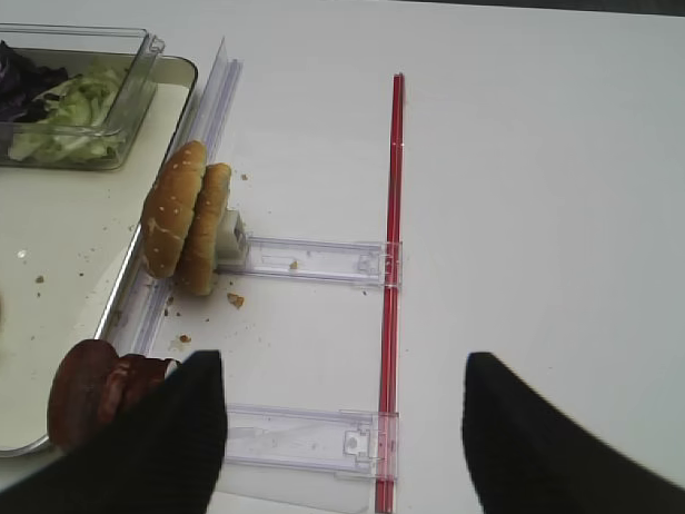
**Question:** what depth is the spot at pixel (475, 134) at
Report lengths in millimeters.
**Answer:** 487 millimeters.

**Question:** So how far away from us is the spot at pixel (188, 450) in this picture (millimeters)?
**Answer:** 97 millimeters.

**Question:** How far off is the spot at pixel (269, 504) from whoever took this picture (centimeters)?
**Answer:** 31.0 centimeters.

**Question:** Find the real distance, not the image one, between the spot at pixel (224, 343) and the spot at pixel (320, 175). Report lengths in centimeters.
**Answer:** 16.6 centimeters.

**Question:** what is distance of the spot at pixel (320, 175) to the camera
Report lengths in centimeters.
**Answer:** 45.5 centimeters.

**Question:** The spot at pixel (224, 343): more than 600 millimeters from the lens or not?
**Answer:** No.

